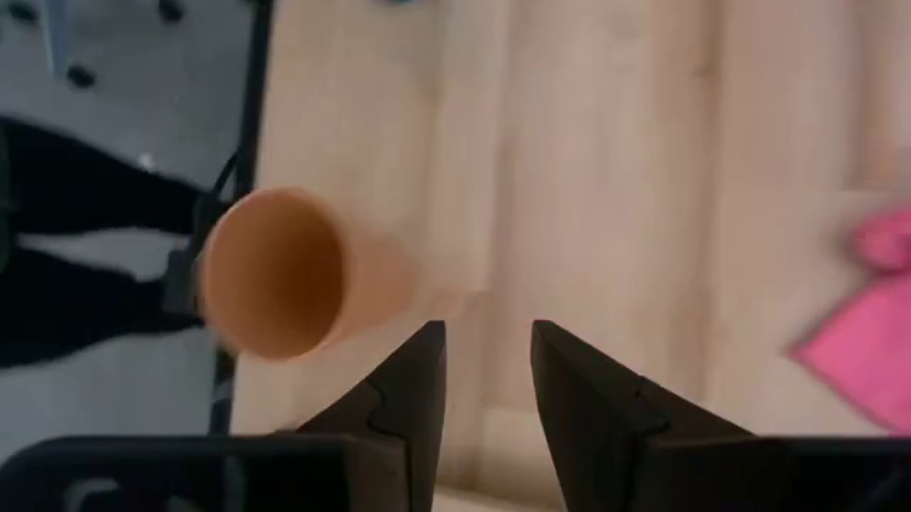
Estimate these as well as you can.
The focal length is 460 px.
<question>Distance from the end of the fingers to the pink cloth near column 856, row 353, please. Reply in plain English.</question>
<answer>Straight-line range from the fingertips to the pink cloth near column 856, row 353: 266 millimeters.</answer>
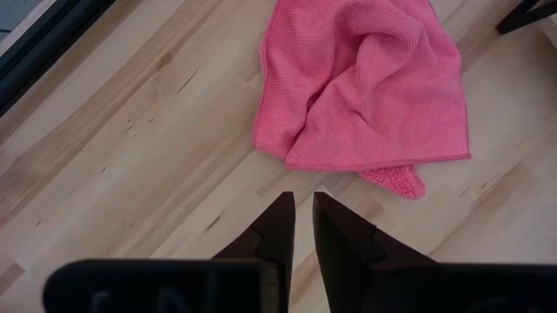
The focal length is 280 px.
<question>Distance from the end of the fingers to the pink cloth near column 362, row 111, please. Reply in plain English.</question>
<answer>Straight-line range from the fingertips to the pink cloth: 162 millimeters.</answer>
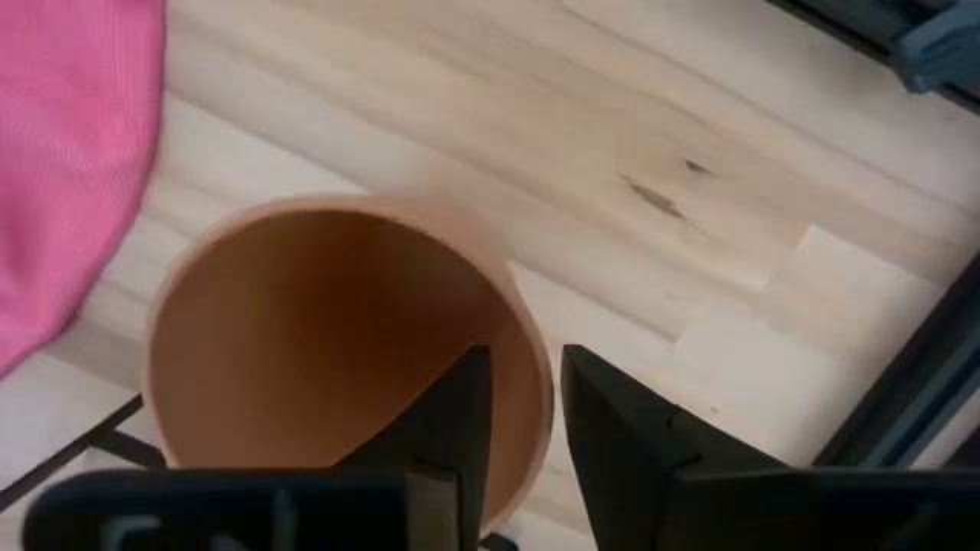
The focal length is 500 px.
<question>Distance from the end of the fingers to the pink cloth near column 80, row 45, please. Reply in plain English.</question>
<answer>Straight-line range from the fingertips to the pink cloth: 218 millimeters.</answer>
